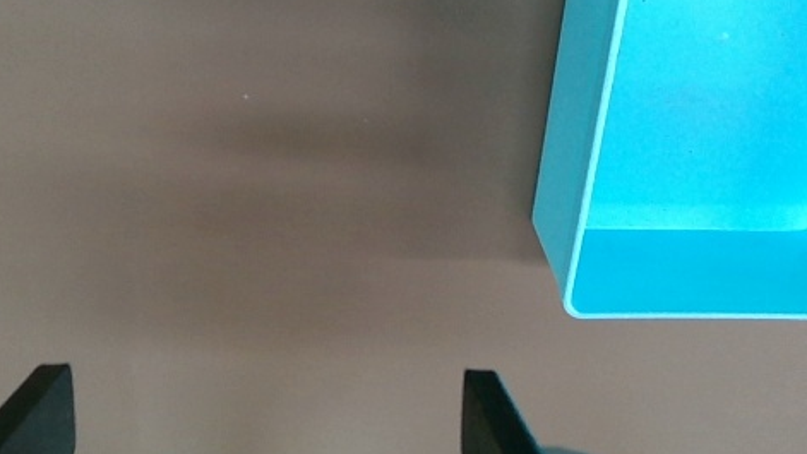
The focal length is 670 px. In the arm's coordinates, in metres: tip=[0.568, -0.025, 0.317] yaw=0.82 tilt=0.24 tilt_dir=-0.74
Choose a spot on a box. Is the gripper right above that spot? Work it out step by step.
Box: at (699, 194)
Where the gripper would land: (295, 73)
Error right in the picture ~ 0.301 m
Error up in the picture ~ -0.097 m
Picture right, in the arm's axes = (cos(yaw), sin(yaw)) = (cos(0.82), sin(0.82)) = (0.682, 0.731)
Picture up, in the arm's axes = (-sin(yaw), cos(yaw)) = (-0.731, 0.682)
Move = error right * picture right + error up * picture up = 0.301 * (0.682, 0.731) + (-0.097) * (-0.731, 0.682) = (0.276, 0.154) m
Target = tip + move = (0.568, -0.025) + (0.276, 0.154) = (0.844, 0.129) m
Length of the move = sqrt(0.276**2 + 0.154**2) = 0.316 m
Lined up (within 0.02 m)? 0.316 >= 0.02, so no
